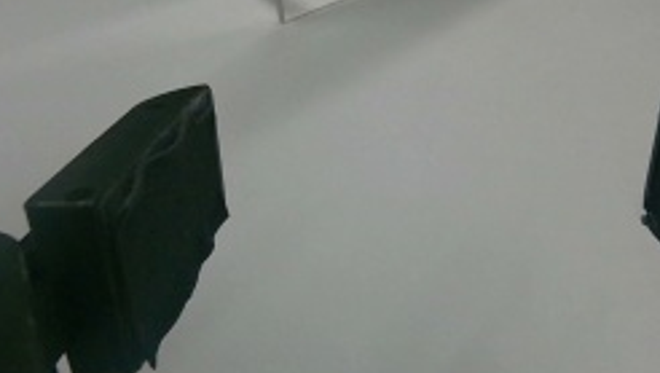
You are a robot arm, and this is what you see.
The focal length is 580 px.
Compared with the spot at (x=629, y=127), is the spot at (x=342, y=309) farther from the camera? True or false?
False.
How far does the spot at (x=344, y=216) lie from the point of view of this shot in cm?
21.7 centimeters.
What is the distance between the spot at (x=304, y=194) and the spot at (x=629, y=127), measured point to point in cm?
16.1 centimeters.
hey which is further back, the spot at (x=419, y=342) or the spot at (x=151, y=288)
The spot at (x=419, y=342).
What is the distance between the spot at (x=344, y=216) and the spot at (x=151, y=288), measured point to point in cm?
14.0 centimeters.
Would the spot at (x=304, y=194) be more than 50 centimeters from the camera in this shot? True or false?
False.
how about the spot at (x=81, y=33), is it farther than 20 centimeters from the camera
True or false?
True.
